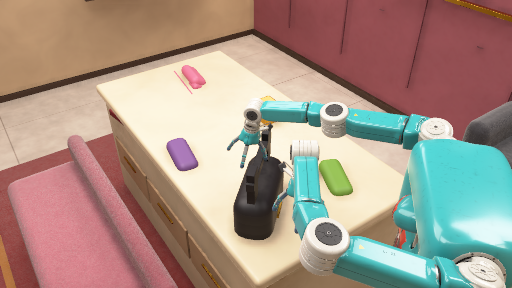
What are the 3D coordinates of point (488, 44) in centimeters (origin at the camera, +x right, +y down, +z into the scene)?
(158.6, -67.9, 300.1)

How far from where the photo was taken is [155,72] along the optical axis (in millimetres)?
2840

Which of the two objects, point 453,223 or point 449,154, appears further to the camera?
point 449,154

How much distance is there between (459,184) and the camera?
1.07m

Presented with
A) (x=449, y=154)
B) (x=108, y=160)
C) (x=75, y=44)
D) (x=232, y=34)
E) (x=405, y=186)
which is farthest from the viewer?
(x=232, y=34)

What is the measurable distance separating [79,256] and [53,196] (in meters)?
0.48

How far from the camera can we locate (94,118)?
3878 millimetres

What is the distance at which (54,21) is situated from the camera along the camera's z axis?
401.8 centimetres

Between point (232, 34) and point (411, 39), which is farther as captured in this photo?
point (232, 34)

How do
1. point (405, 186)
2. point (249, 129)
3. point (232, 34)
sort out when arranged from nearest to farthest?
point (405, 186) → point (249, 129) → point (232, 34)

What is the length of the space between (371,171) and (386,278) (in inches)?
47.78

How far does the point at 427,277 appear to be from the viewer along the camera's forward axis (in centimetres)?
86.4

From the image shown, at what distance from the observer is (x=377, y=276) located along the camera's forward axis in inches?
34.65

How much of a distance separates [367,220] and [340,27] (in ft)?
8.95

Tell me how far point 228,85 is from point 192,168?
80.8 centimetres

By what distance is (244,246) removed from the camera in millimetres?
1692

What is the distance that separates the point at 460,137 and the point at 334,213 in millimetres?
2082

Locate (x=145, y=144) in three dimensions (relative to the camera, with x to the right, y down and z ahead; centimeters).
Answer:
(-55.8, 0.3, 222.2)

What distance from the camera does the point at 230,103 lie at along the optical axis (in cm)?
253.3

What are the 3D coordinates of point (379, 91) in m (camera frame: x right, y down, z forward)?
(1.120, -0.476, 3.992)

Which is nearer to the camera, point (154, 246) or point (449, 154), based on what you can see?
point (449, 154)

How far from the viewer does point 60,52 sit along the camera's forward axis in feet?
13.73

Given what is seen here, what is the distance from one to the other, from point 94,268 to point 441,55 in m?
2.81
